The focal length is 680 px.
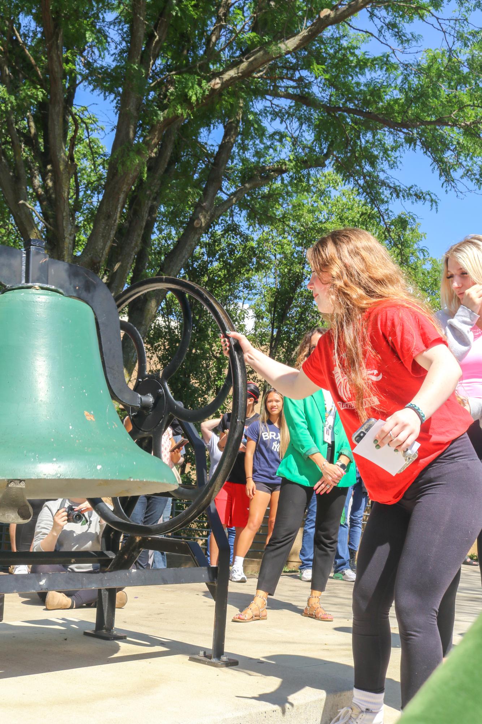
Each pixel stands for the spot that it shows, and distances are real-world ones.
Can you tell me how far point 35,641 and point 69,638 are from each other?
19cm

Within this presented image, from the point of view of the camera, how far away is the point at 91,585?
8.90ft

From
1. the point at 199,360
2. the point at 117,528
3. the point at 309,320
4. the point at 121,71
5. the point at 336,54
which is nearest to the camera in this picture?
the point at 117,528

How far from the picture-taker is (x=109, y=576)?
277 cm

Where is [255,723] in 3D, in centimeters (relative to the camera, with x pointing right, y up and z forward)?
(5, -129, 244)

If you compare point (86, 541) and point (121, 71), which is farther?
point (121, 71)

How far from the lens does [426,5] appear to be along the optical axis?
383 inches

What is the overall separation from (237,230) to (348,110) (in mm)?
4779

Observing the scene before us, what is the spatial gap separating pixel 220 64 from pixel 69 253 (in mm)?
3117

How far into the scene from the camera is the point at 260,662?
3.24 meters

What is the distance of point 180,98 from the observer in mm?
8305

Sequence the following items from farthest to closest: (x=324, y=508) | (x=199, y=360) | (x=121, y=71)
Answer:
(x=199, y=360) → (x=121, y=71) → (x=324, y=508)

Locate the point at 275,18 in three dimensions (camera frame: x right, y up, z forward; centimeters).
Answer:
(45, 441, 877)

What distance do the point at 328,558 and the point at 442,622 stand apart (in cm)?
223

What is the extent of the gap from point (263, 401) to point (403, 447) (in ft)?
14.6

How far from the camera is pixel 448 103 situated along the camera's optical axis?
10.2 meters

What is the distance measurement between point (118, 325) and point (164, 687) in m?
1.44

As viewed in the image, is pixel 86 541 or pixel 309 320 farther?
pixel 309 320

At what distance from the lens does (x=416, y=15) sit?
988 cm

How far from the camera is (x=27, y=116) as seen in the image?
9.33 meters

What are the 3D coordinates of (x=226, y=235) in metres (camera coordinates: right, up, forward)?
(-0.31, 2.70, 14.55)

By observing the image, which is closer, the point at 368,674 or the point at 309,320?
the point at 368,674

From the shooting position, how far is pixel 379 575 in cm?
227
